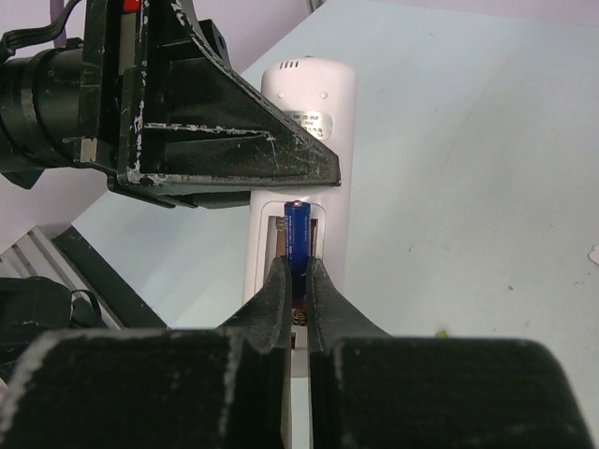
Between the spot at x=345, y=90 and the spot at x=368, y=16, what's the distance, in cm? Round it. 64
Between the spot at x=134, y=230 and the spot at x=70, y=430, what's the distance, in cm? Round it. 57
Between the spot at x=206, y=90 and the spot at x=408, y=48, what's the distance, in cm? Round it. 55
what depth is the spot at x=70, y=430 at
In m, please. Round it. 0.03
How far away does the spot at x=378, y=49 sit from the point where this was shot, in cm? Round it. 63
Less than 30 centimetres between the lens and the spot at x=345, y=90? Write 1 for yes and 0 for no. 1
